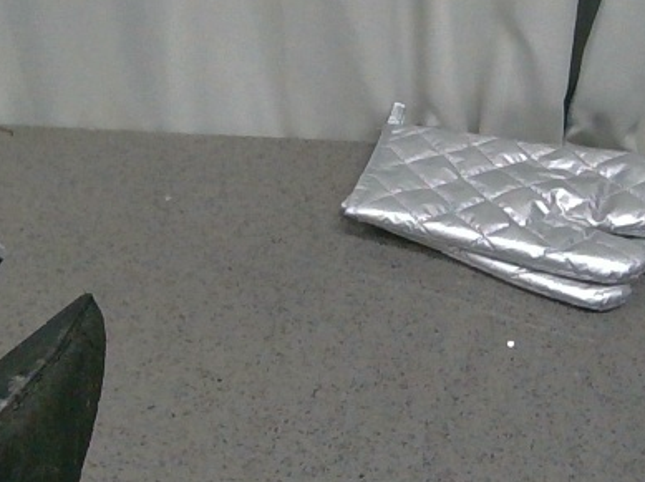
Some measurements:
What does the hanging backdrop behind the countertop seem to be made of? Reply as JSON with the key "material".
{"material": "fabric"}
farther from camera: the point at (186, 96) than the oven mitts at (529, 219)? (Y/N)
Y
I want to know how far the point at (557, 310) is from the camera. Use cm. Roughly is fine. Use a full sentence.
Measured from the camera, the point at (557, 310) is 47 cm away.
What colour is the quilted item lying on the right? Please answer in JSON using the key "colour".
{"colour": "silver"}
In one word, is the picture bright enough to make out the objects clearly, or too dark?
Bright
distance the point at (557, 310) and the point at (176, 274)
Use cm. Roughly is fine. Use a full sentence.
The estimated distance from the point at (176, 274) to the point at (557, 310) is 28 cm.
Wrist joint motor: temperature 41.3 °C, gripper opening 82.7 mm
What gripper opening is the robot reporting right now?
The gripper opening is reported as 82.7 mm.
Quick check: how far is the oven mitts at (529, 219) from the point at (330, 62)? Use cm. Roughly is fine. Use a full sentence.
The direct distance between the oven mitts at (529, 219) and the point at (330, 62) works out to 23 cm.
